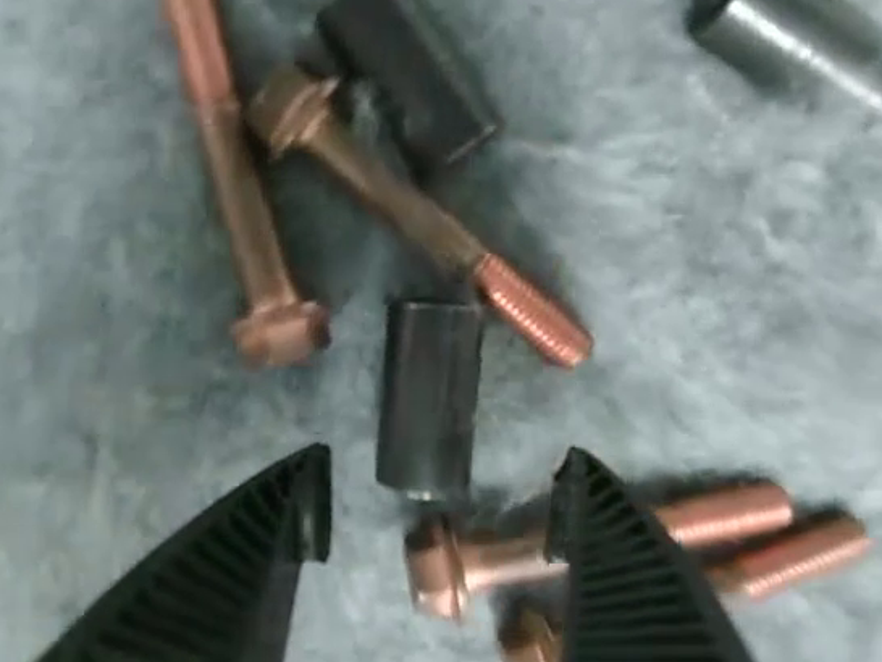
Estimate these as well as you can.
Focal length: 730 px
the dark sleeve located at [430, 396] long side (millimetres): 36
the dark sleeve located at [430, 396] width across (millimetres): 17
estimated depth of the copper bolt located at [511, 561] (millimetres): 135
